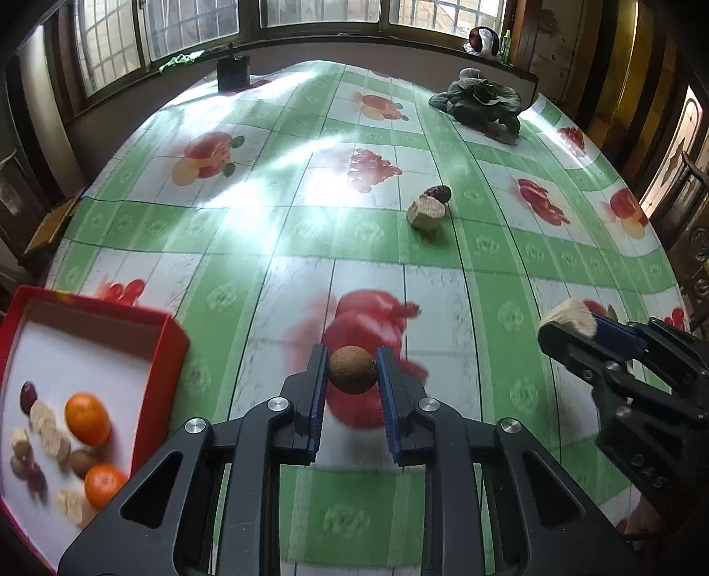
Find the distance between the surface at 254,130 and the camera.
(A) 283 mm
(B) 199 mm
(C) 140 mm
(D) 401 mm
Answer:
A
Depth to the surface at 434,297, please.
(A) 91 mm
(B) 350 mm
(C) 178 mm
(D) 46 mm
Answer:
C
Which lies at the greater depth: the surface at 530,180 or the surface at 360,254?
(A) the surface at 530,180
(B) the surface at 360,254
Answer:
A
